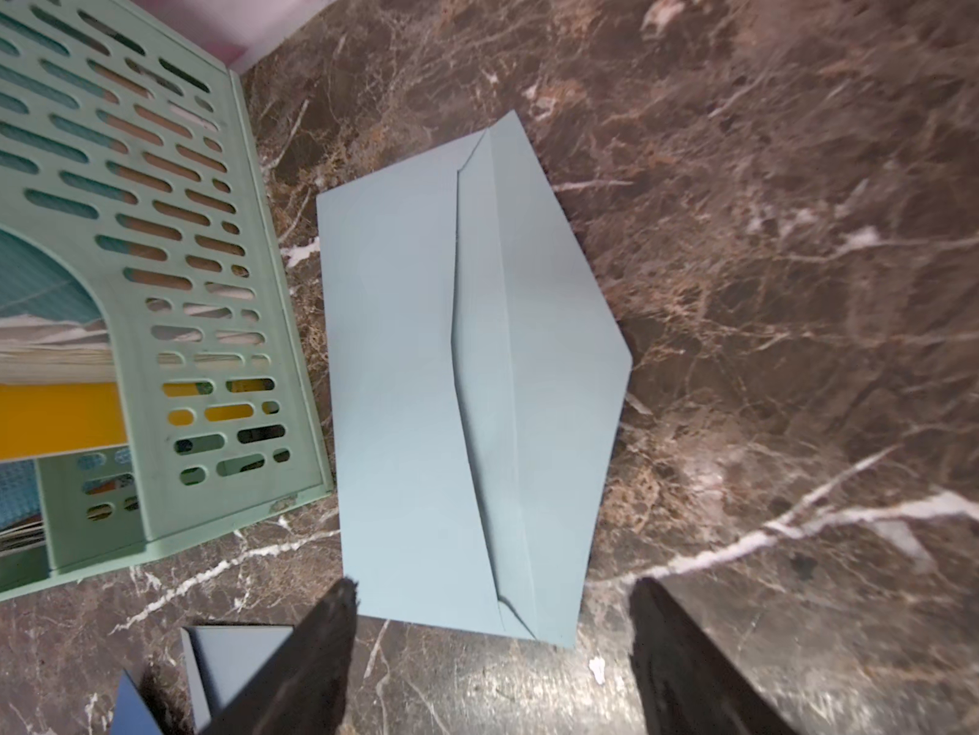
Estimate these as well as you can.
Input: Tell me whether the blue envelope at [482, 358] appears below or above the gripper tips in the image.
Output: above
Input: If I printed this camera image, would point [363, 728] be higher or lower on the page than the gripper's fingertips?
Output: lower
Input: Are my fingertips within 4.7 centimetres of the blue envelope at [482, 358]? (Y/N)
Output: N
